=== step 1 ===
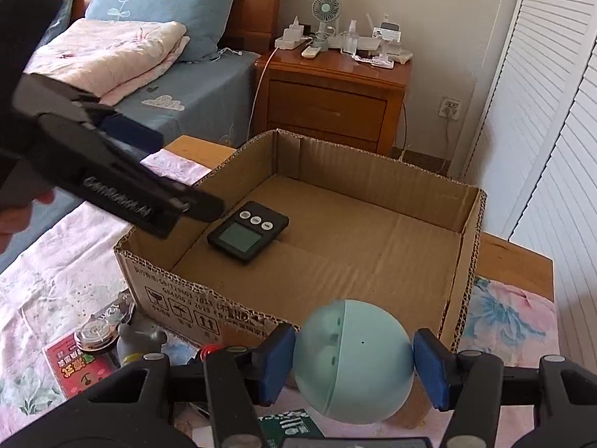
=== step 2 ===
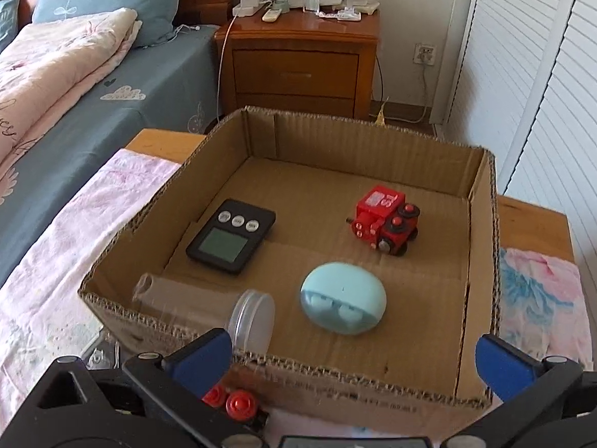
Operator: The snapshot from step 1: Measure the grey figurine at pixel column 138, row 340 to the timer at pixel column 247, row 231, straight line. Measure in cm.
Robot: 15.2 cm
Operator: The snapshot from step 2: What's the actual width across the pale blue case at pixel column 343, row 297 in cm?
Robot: 6.0 cm
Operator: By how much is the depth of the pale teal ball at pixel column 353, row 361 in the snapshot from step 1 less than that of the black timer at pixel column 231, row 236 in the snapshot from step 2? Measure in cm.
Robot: 17.9 cm
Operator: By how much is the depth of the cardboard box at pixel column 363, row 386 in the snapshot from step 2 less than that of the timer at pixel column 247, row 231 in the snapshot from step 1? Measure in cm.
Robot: 17.9 cm
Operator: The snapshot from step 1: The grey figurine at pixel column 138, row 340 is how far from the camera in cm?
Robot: 23.5 cm
